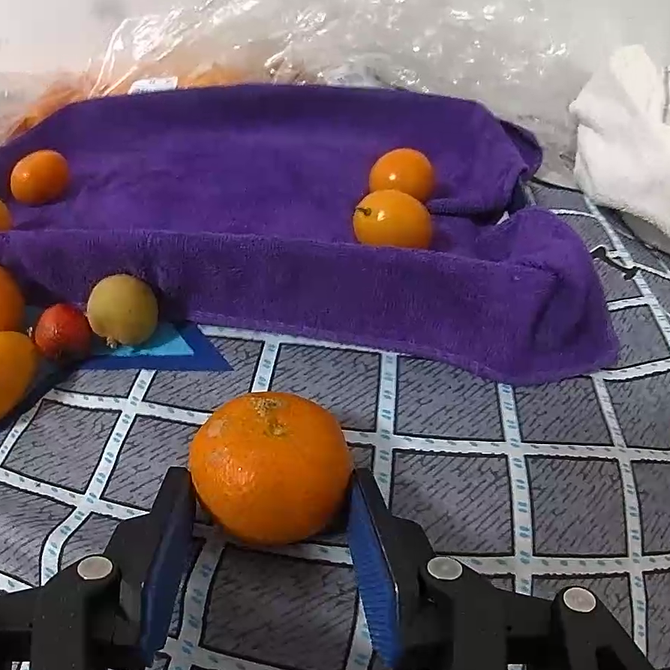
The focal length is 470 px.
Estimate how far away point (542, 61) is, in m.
0.286
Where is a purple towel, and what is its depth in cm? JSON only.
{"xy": [224, 196], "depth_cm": 24.2}
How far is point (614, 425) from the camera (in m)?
0.130
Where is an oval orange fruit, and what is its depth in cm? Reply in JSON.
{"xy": [270, 463], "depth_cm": 10.2}
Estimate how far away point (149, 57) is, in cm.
35.9
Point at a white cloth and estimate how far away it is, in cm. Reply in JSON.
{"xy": [629, 141], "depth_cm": 19.0}
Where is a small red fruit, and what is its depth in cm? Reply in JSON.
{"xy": [62, 335], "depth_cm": 16.3}
